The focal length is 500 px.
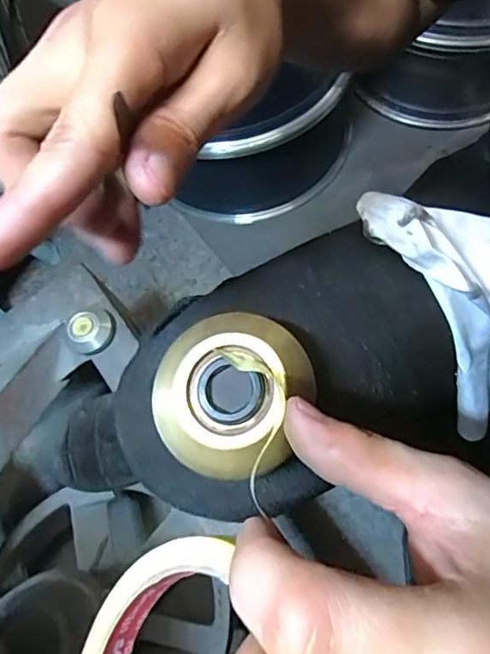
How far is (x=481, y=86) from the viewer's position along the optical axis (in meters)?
0.94

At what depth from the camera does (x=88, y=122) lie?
0.476 feet

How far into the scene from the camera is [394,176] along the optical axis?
1010mm

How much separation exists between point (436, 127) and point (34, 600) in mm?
1016

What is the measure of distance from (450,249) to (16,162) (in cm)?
21.9

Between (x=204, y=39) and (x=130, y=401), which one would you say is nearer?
(x=204, y=39)

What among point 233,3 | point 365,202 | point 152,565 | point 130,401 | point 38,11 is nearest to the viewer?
point 233,3

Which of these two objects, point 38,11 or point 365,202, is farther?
point 38,11

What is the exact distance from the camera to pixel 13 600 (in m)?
0.57

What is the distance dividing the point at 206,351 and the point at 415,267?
0.432ft

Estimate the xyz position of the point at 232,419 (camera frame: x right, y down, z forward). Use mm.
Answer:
(-3, 33, 193)

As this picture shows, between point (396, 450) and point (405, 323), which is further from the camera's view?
point (405, 323)

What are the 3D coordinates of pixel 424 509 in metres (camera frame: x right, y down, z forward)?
(0.056, 0.055, 0.156)

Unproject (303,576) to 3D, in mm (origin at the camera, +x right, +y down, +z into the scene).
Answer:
(14, 55, 121)

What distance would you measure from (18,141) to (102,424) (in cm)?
47.0

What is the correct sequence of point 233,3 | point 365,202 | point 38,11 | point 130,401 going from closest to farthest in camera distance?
1. point 233,3
2. point 130,401
3. point 365,202
4. point 38,11

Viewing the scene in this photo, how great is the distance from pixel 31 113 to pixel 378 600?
0.17 m

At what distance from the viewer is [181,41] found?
0.15 metres

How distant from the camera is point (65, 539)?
898 mm

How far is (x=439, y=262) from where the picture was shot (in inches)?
10.13

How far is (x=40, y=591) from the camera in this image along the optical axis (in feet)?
1.84

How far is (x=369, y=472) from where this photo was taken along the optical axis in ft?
0.53

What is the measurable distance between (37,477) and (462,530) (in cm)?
91.1
